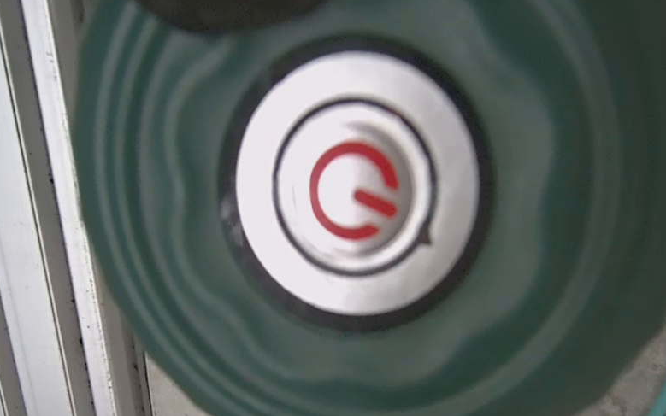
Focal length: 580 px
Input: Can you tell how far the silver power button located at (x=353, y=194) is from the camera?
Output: ~6.2 centimetres
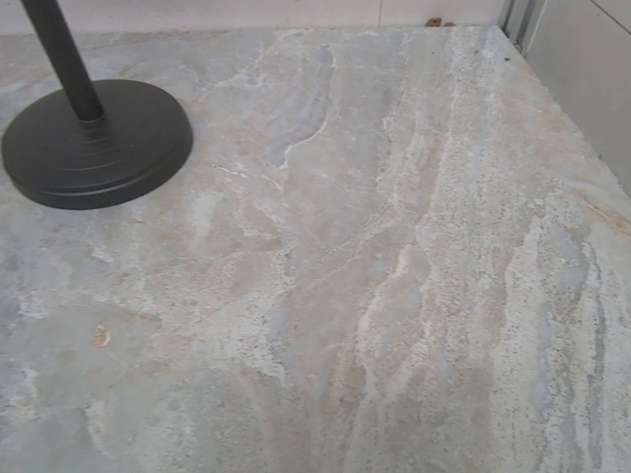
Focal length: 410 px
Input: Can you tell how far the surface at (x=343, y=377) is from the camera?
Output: ~20.2 centimetres
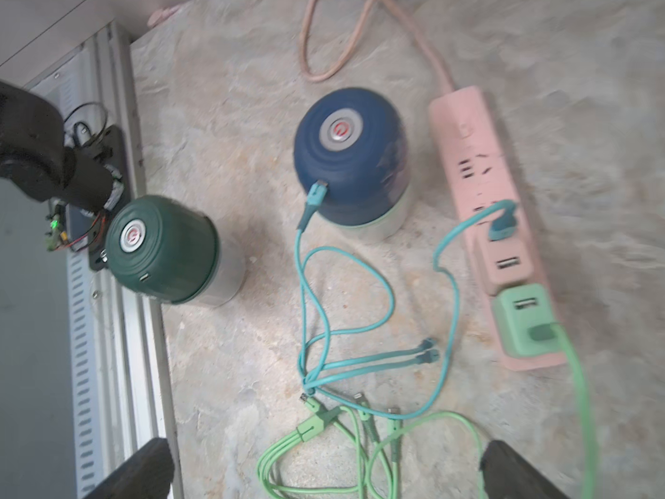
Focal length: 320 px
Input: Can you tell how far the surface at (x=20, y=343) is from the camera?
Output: ~42.7 centimetres
